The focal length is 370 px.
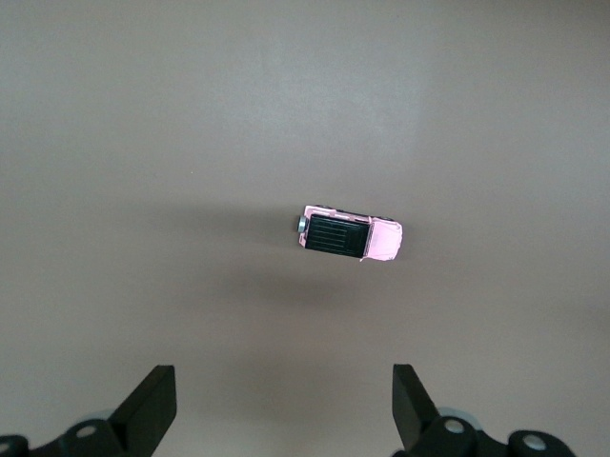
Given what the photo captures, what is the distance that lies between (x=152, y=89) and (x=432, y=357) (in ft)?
1.665

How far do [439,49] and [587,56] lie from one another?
0.180m

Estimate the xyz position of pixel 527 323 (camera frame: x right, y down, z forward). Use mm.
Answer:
(306, 126, 511)

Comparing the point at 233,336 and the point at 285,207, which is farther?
the point at 233,336

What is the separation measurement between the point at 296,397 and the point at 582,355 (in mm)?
413

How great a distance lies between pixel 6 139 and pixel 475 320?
0.646 metres

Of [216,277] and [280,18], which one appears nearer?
[280,18]

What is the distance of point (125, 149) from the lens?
451 millimetres

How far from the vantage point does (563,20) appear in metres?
0.433

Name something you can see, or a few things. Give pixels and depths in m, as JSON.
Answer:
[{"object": "pink jeep toy", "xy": [348, 234], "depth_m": 0.429}]

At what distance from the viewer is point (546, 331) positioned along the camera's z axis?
51.4cm

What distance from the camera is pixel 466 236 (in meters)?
0.484

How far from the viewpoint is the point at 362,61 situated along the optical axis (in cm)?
43.7

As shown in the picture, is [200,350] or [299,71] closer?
[299,71]

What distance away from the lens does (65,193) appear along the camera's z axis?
46.1 cm

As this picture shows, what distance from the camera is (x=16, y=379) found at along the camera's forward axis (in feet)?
1.672

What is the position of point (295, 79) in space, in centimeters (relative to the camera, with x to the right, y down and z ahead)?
(-1.4, -18.3, 44.0)

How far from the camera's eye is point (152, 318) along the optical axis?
496mm
